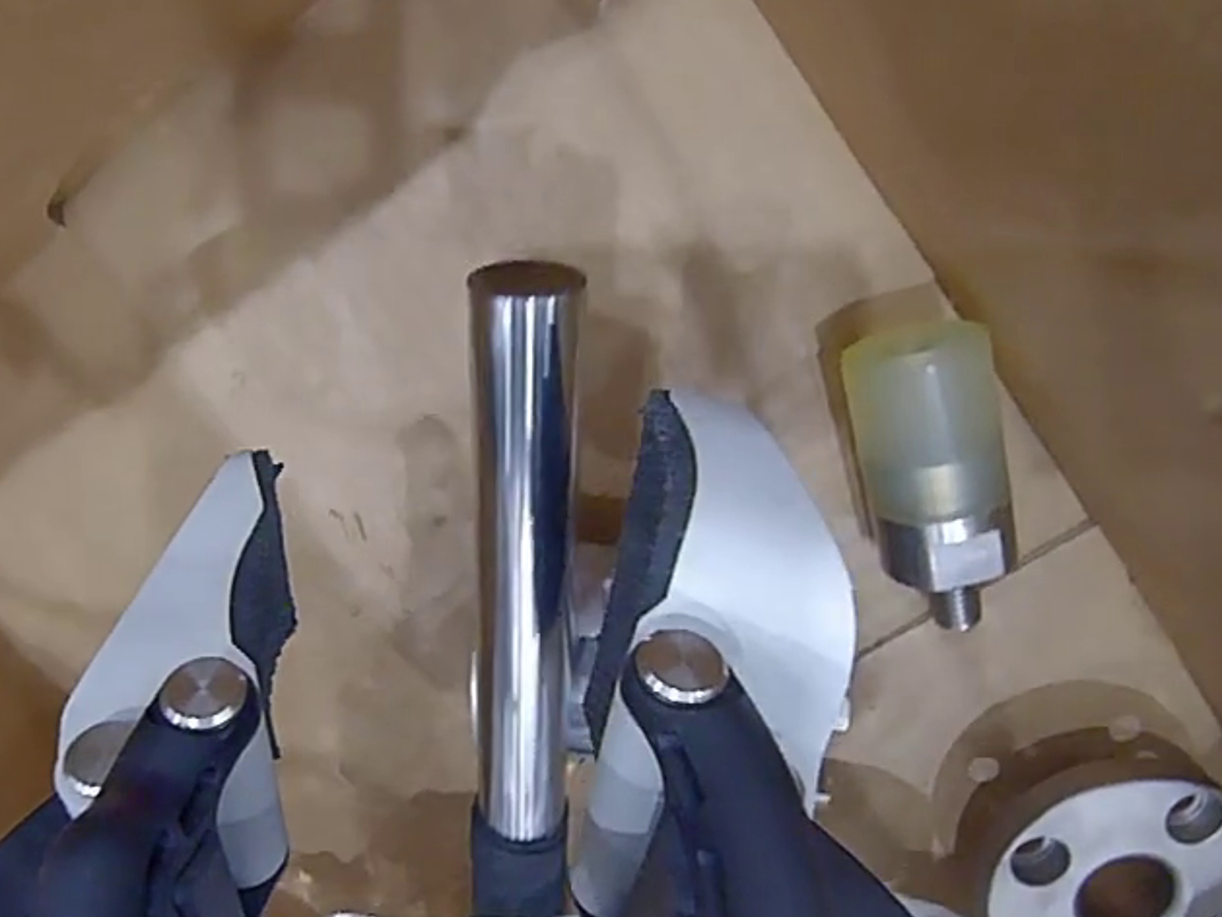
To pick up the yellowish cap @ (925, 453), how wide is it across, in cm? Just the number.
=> 2.7
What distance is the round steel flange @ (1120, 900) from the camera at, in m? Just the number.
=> 0.185
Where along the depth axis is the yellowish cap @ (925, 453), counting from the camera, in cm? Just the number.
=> 16.8
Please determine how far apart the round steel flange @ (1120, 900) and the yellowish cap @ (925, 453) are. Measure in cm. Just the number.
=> 10.9
